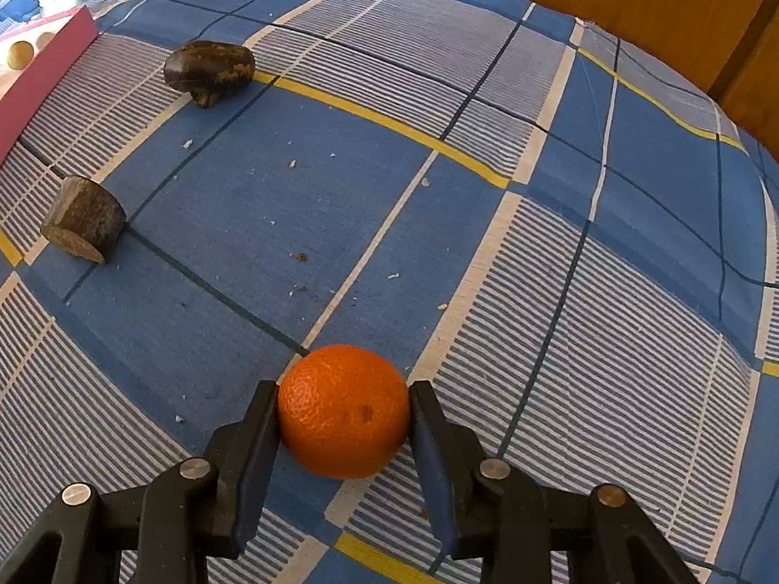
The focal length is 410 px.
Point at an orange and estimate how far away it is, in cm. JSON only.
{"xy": [342, 399], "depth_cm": 10.1}
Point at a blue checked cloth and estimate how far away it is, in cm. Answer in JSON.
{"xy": [514, 206], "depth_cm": 16.3}
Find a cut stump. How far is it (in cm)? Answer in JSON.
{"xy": [83, 224], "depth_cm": 13.1}
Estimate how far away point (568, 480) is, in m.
0.117
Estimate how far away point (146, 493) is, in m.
0.067
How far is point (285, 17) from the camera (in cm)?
22.6
